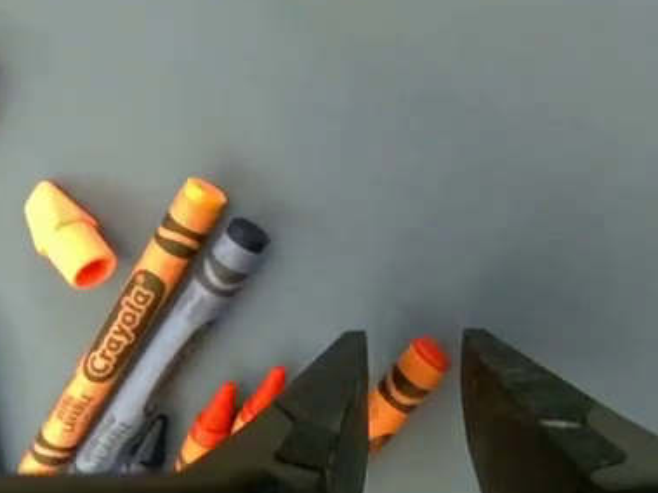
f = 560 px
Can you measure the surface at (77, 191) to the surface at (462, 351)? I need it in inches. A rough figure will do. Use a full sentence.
The direct distance between the surface at (77, 191) and the surface at (462, 351) works out to 3 in.

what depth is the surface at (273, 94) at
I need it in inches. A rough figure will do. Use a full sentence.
The depth of the surface at (273, 94) is 4 in.

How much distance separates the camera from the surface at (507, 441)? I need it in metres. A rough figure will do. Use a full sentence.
Relative to the camera, the surface at (507, 441) sits at a depth of 0.08 m.

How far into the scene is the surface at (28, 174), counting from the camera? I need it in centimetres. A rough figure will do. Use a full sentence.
The surface at (28, 174) has a depth from the camera of 12 cm.

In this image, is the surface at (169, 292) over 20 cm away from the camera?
no

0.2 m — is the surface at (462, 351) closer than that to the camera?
yes

